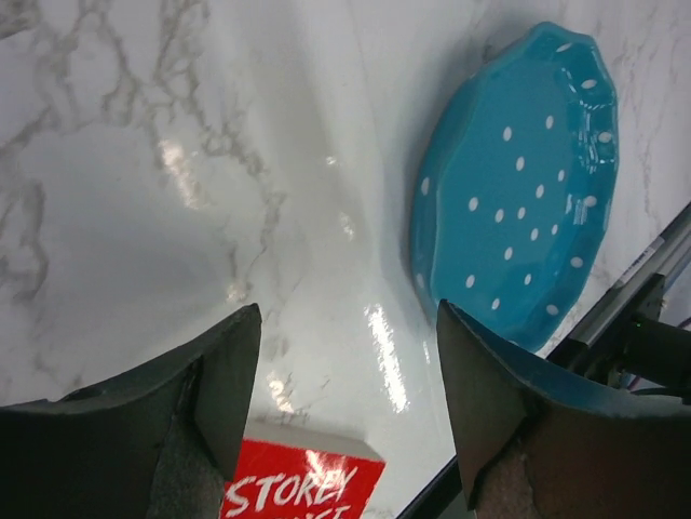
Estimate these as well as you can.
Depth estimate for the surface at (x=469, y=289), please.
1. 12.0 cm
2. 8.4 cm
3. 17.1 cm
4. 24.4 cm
4
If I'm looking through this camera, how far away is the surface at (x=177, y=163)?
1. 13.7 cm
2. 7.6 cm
1
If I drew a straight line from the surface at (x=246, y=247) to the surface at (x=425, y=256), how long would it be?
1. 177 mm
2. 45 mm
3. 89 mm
3
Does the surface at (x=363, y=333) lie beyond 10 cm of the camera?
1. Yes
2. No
1
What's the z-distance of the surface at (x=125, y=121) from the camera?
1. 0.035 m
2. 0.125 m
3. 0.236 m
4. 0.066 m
2
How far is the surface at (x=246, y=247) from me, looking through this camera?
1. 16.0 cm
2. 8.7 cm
1
